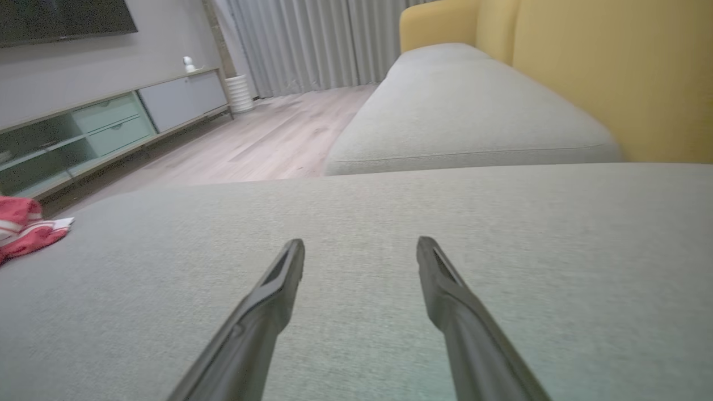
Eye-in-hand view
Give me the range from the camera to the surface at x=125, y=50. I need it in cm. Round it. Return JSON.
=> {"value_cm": 225}
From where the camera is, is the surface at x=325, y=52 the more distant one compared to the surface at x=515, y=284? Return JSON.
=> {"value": true}
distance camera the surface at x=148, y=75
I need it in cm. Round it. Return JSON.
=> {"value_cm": 244}
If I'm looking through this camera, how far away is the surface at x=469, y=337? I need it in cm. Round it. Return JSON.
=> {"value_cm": 6}
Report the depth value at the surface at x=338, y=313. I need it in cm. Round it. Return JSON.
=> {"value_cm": 18}
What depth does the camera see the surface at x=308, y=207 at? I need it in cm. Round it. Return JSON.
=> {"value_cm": 31}
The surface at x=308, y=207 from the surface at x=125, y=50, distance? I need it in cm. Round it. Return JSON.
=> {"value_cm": 290}
